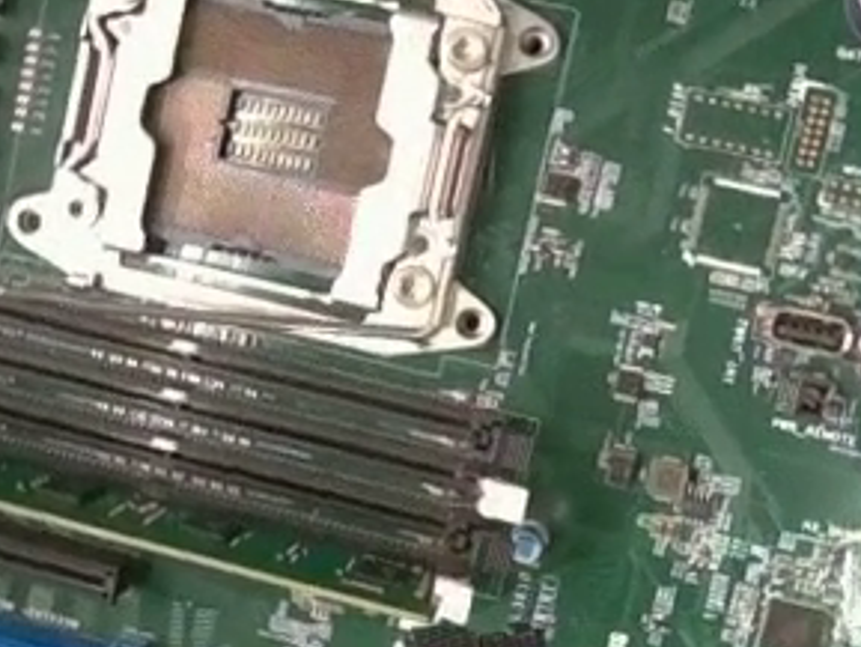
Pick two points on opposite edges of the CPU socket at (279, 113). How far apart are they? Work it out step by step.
Actual size: about 8.4 cm
Edges: (75, 72), (484, 155)
Size in pixels = sqrt((484 - 75)^2 + (155 - 72)^2) = 417 px
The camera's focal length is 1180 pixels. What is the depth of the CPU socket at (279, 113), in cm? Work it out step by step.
Depth = focal length * actual size / size in pixels = 1180 * 8.4 / 417 = 23.8 cm
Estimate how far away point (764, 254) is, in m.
0.22
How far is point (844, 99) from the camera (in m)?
0.22
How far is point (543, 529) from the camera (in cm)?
23.1
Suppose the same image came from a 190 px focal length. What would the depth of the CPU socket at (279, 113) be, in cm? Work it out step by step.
Depth = focal length * actual size / size in pixels = 190 * 8.4 / 417 = 3.8 cm
